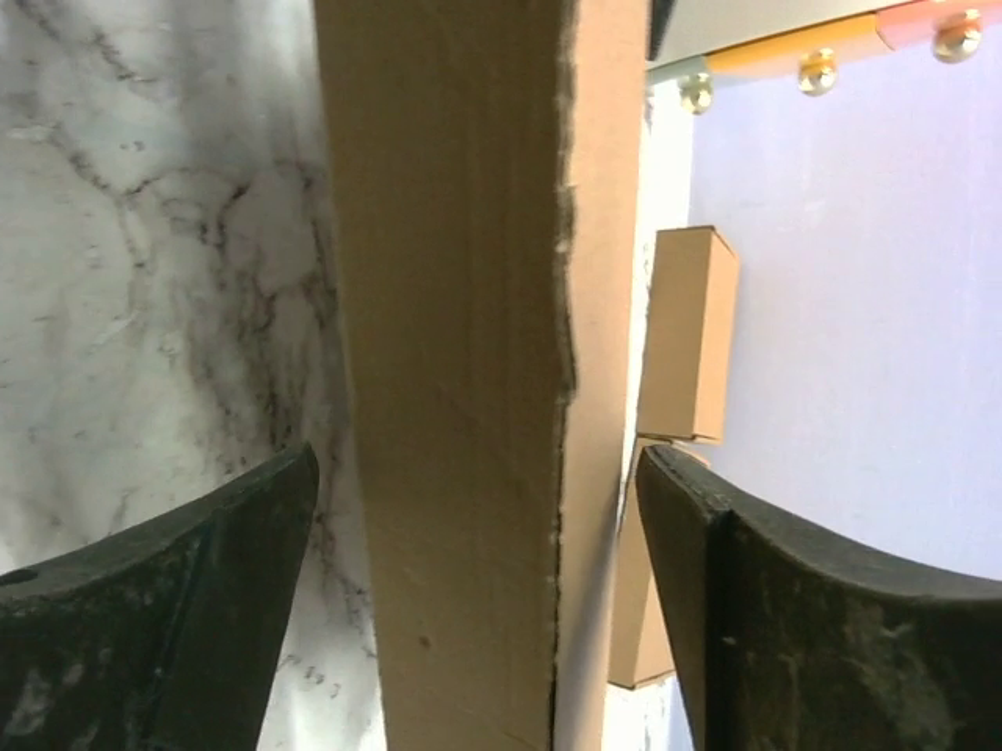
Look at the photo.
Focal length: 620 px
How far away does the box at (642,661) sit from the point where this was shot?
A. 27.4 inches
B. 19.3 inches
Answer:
B.
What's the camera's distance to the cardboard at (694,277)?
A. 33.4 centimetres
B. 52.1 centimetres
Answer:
B.
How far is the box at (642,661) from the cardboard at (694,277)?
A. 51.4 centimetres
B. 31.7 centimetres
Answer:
B.
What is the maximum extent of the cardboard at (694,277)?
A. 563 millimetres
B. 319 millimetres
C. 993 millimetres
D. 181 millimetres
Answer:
D.
